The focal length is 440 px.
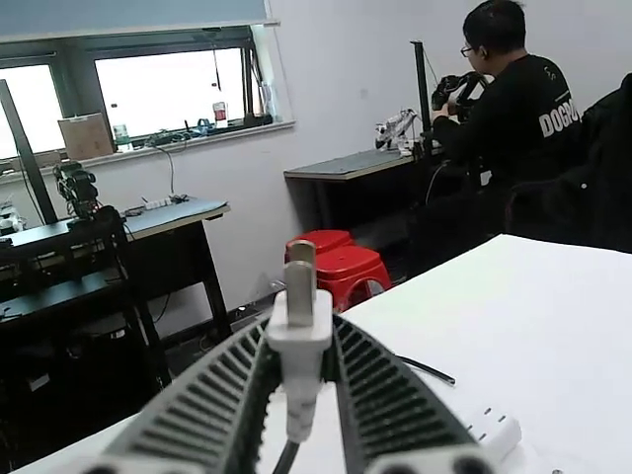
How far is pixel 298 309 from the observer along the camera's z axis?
11.7 cm

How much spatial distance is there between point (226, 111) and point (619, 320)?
1993 mm

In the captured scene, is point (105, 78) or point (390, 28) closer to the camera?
point (105, 78)

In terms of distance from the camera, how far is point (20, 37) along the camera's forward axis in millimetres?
1606

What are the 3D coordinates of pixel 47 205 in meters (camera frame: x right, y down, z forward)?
(-0.799, -0.096, 1.325)

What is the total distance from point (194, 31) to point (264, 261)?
110.5 centimetres

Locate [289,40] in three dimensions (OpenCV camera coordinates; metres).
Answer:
(-0.132, -0.945, 2.139)

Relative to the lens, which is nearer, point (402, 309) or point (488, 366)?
point (488, 366)

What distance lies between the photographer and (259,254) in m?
2.253

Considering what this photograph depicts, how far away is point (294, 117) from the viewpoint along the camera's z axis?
87.22 inches

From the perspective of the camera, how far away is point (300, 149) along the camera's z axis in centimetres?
226.4

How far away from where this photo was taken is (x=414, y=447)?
83 mm

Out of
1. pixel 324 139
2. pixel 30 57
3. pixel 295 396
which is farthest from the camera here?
pixel 324 139

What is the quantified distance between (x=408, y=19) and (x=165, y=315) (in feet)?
6.541

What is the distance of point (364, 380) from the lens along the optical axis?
10.0cm

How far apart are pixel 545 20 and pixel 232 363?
246.9 cm

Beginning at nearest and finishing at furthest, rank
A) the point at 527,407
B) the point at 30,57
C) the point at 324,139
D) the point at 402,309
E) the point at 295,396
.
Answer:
the point at 295,396
the point at 527,407
the point at 402,309
the point at 30,57
the point at 324,139

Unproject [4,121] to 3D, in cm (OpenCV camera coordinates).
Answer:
(-118.9, -44.2, 169.0)

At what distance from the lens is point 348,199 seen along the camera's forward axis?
7.396ft

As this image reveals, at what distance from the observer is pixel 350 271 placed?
1.661 meters

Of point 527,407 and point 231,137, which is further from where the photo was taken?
point 231,137

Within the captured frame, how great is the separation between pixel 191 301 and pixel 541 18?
6.876 feet

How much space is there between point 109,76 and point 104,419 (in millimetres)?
1359
